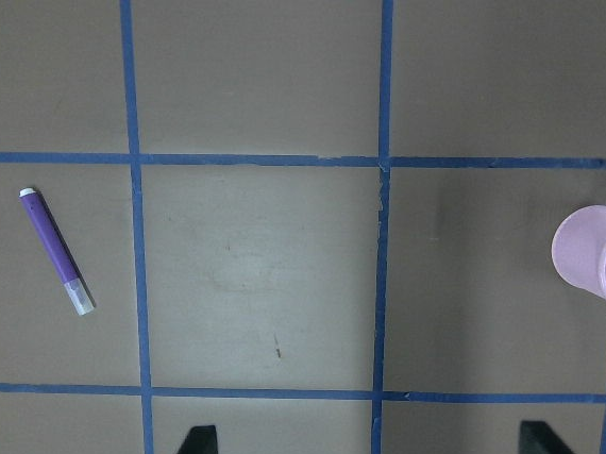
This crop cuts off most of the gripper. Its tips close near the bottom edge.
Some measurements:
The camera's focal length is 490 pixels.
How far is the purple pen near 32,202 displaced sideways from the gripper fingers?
30 centimeters left
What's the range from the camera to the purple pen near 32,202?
47 centimeters
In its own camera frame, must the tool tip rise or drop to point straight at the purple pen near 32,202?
Up
